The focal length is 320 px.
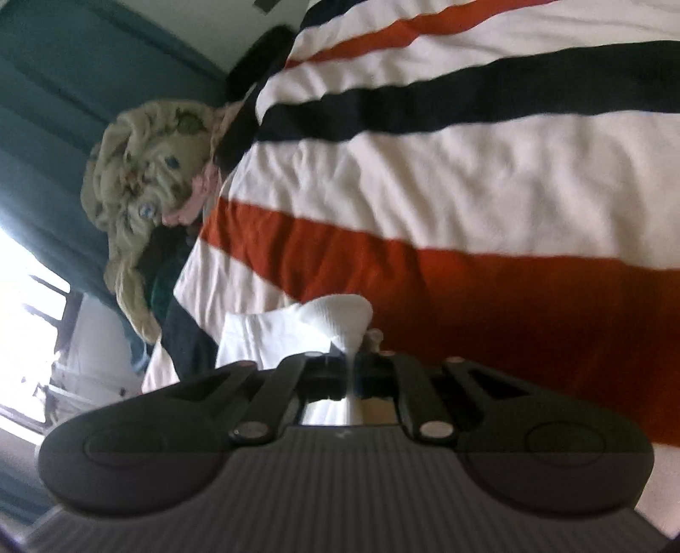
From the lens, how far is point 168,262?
3.533ft

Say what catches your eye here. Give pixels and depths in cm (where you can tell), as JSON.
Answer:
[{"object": "crumpled floral cloth", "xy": [148, 170], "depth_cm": 104.1}, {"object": "white cloth", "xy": [314, 332]}]

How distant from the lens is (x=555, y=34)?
19.2cm

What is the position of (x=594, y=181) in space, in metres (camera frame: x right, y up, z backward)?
(0.157, 0.053, -0.148)

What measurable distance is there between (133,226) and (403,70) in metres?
1.23

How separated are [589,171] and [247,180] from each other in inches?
18.33

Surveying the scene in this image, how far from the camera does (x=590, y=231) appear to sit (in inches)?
5.60

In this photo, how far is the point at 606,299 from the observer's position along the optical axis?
12.4cm

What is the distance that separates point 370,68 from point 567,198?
1.116 feet

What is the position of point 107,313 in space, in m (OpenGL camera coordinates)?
(-1.218, -0.244, -1.273)

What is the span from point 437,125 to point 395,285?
0.507 ft

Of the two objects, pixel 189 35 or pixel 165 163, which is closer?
pixel 165 163

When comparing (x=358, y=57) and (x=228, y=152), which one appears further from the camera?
(x=228, y=152)

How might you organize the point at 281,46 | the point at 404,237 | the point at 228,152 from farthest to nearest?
1. the point at 281,46
2. the point at 228,152
3. the point at 404,237

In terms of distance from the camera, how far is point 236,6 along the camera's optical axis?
1.01 m

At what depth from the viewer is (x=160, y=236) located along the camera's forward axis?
1083 mm

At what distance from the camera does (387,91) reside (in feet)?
1.10

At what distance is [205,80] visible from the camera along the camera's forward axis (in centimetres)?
144.5
